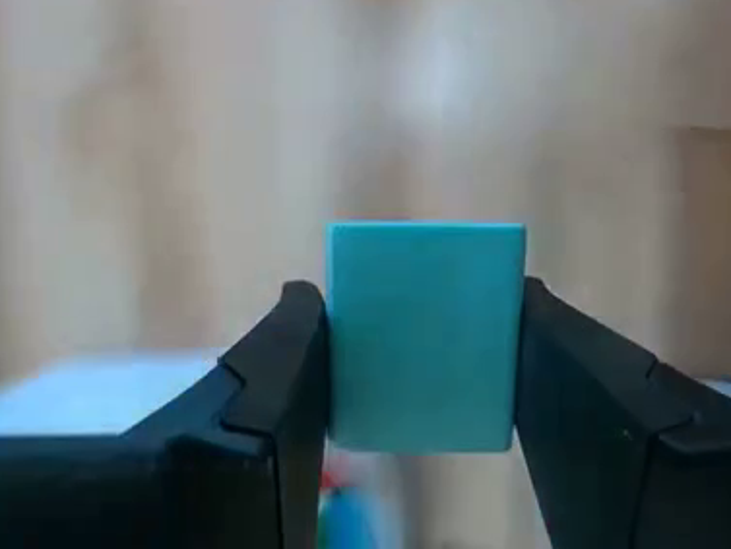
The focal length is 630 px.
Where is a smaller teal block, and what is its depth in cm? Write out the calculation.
Pixel: (423, 276)
Opposite edges: (426, 224), (426, 452)
Size in the image = 452 - 224 = 228 px
Real size ≈ 3.4 cm
Distance = focal length · real size / size in the image = 630 · 3.4 / 228 = 9.4 cm
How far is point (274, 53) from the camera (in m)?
0.252
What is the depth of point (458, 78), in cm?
23.8
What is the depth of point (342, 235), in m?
0.091
